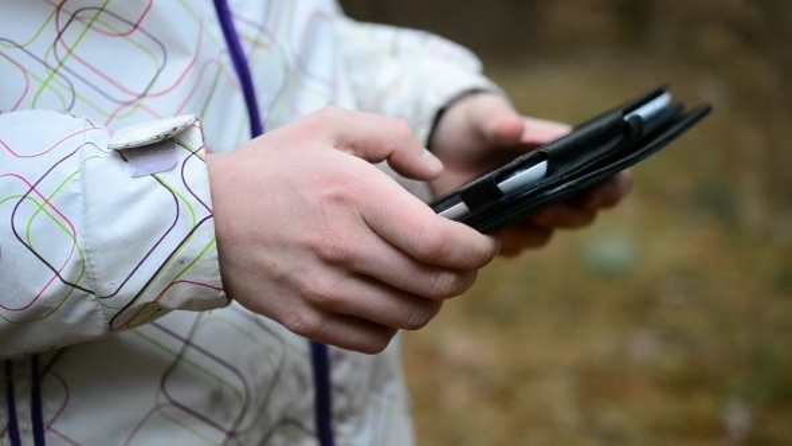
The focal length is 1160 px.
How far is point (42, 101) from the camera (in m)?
0.624
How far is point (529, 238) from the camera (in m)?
0.836
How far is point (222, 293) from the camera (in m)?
0.590
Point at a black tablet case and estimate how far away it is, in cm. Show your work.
Pixel: (572, 164)
Endpoints: (438, 212), (709, 105)
Size in pixels = √((709 − 438)² + (212 − 105)²) = 291 px
True size ≈ 15.5 cm
Depth = focal length × true size ÷ size in pixels = 1160 × 15.5 ÷ 291 = 61.8 cm
